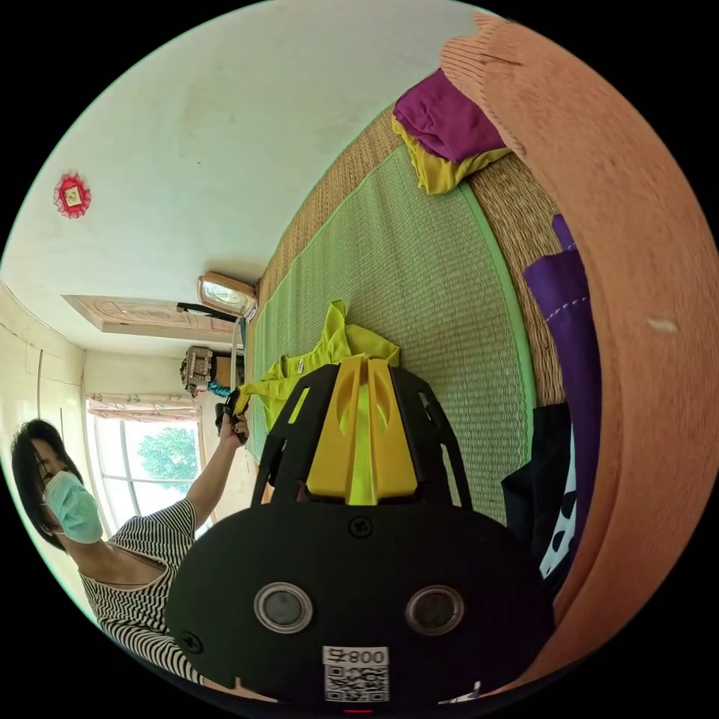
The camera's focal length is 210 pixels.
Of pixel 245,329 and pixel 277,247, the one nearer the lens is pixel 277,247.
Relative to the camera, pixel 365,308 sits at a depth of 307 mm.
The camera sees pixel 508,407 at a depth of 150 mm.
